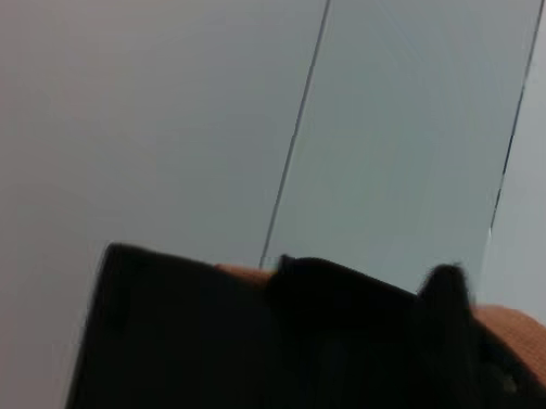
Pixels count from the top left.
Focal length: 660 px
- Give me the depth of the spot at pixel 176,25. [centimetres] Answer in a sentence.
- The distance from the camera to the spot at pixel 176,25 is 46.9 centimetres.
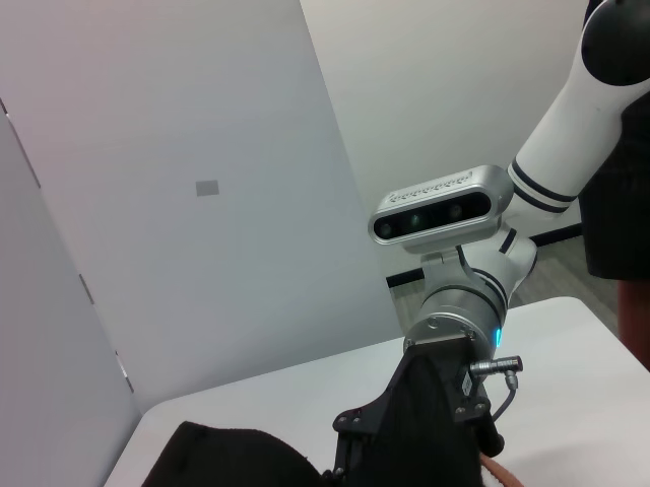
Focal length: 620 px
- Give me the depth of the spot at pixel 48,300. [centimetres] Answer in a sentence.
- The distance from the camera to the spot at pixel 48,300 is 76.9 centimetres.
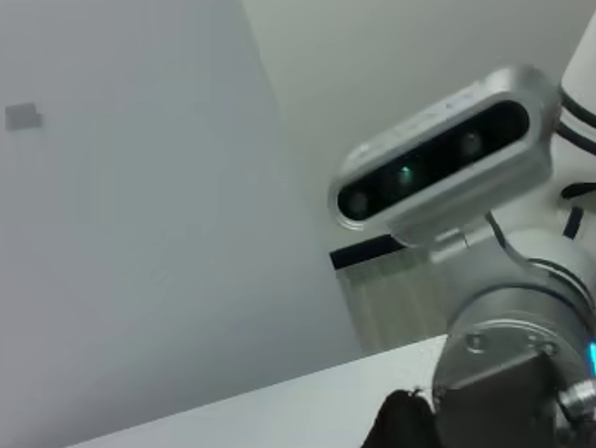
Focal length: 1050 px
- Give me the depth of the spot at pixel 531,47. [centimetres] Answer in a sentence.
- The distance from the camera to the spot at pixel 531,47 is 233.4 centimetres.
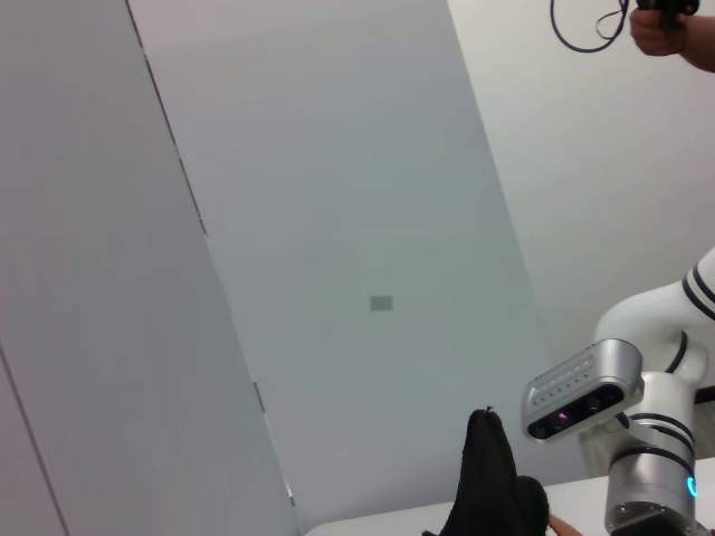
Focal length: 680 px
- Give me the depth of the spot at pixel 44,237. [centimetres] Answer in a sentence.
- The distance from the camera to the spot at pixel 44,237 is 61.8 centimetres.
